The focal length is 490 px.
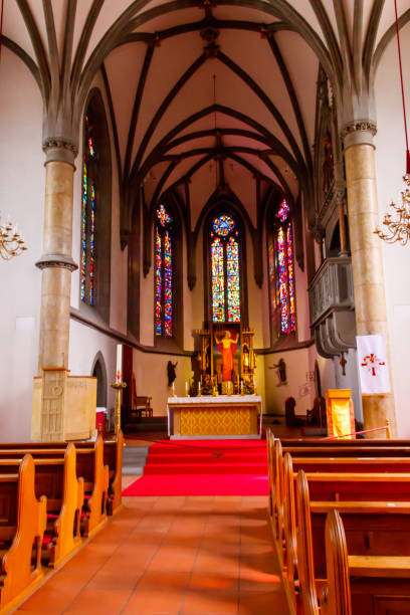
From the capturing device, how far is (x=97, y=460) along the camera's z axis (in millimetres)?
5730

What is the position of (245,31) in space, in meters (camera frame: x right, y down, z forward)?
(1.21, -8.22, 14.62)

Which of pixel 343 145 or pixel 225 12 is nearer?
pixel 343 145

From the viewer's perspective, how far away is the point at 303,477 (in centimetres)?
273

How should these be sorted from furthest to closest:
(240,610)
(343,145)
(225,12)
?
(225,12), (343,145), (240,610)

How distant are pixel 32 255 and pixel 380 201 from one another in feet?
25.5

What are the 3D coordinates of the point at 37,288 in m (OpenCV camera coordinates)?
(-3.73, -0.41, 10.93)

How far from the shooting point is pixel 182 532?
5352 mm

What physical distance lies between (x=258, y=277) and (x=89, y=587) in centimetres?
2035

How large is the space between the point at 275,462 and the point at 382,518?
279cm

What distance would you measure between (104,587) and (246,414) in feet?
26.7

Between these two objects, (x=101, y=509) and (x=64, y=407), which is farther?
(x=64, y=407)

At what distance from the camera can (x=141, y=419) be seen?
54.5 feet

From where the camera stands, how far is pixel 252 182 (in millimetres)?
23219

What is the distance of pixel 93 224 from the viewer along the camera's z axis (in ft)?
50.2

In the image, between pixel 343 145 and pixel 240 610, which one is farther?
pixel 343 145

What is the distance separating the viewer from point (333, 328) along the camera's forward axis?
11.3 meters

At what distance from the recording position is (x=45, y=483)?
4848 mm

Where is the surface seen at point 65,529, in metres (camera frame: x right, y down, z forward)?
(-1.28, 2.04, 4.52)

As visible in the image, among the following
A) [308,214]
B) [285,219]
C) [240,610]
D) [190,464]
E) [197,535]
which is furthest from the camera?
[285,219]

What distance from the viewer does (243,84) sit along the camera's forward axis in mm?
16500

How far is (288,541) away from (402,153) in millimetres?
9543

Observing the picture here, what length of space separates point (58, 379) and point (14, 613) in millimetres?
6349
